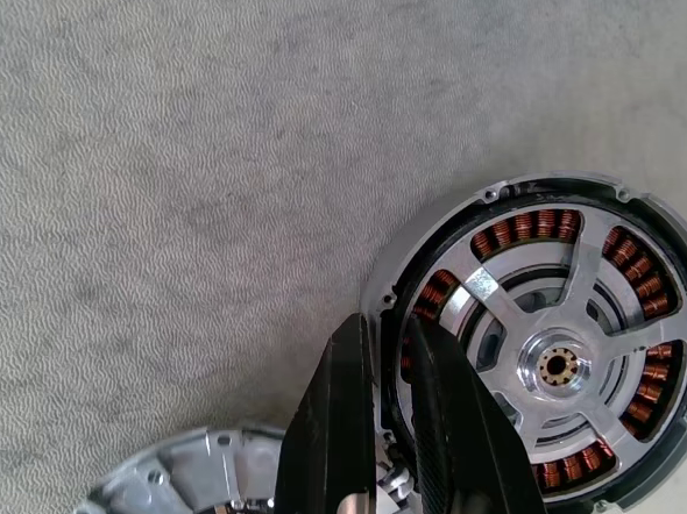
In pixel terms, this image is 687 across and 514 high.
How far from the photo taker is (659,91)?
166 mm

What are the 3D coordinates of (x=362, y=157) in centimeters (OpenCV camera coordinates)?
(0.5, -2.7, 12.3)

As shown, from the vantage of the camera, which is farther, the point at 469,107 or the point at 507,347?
the point at 469,107

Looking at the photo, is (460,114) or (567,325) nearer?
(567,325)

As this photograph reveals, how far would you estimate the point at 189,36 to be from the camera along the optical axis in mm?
105

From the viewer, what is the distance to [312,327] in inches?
4.75

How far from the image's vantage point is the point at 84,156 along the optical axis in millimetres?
99

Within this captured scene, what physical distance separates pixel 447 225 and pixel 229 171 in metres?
0.053

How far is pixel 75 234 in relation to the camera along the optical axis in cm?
9.9

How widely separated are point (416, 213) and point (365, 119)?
0.029 meters

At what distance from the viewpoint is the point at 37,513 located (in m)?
0.100

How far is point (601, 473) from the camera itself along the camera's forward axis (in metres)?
0.111

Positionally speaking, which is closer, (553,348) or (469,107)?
(553,348)

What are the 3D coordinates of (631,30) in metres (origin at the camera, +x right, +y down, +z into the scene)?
(0.098, -0.077, 0.157)

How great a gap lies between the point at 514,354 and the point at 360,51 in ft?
0.277

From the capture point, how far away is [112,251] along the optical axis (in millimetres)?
102

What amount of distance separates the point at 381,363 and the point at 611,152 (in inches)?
4.53

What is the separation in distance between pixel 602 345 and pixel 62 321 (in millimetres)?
122

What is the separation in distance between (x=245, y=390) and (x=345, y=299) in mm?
35

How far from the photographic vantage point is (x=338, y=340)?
0.084 meters

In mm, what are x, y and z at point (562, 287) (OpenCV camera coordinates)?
(51, 7, 107)
